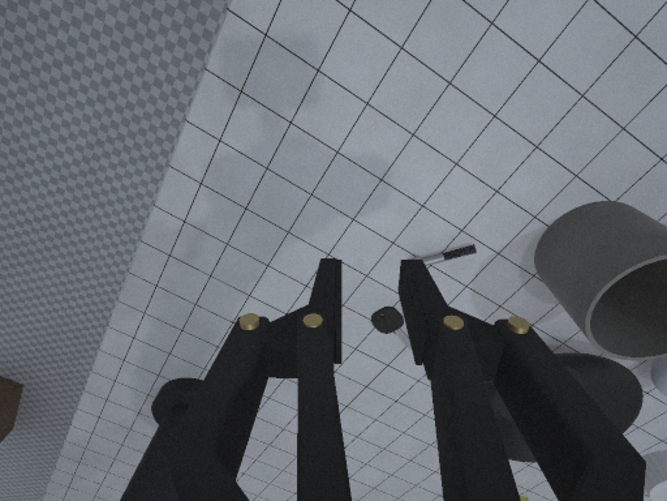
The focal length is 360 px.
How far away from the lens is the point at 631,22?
223 mm

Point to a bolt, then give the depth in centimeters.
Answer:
(447, 255), 30.1 centimeters

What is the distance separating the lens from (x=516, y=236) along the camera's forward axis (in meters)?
0.30

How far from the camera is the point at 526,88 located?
0.24 m

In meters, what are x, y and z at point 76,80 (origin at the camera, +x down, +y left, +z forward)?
(-0.520, 0.788, 1.105)

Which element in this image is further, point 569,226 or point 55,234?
point 55,234

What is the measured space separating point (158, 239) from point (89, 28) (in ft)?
3.59

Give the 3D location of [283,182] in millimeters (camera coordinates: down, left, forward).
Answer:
(-54, 40, 287)

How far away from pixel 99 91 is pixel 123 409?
1.07 metres

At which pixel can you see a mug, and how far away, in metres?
(598,261), 0.235 metres

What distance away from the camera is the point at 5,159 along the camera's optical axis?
4.090 feet

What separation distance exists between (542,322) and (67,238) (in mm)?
1614

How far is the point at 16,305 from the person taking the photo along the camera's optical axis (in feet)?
5.17

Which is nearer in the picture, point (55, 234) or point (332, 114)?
point (332, 114)

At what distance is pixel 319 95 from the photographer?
0.25 metres

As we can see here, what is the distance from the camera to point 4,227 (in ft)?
4.54

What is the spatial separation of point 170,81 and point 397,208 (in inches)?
42.42

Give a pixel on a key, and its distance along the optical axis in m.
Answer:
[390, 322], 0.345 m

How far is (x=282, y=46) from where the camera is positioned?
0.24 metres

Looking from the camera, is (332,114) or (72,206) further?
(72,206)
